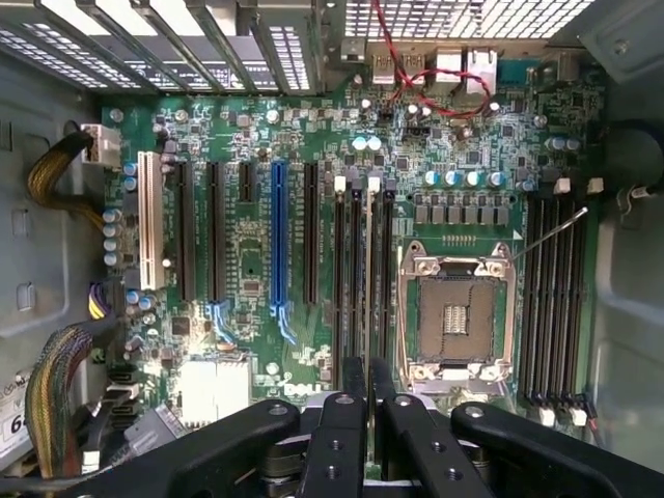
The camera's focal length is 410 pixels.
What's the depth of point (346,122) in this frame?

0.256 meters

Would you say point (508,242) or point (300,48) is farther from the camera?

Point (508,242)

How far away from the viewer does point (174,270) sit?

0.266 meters

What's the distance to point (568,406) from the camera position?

0.264 meters

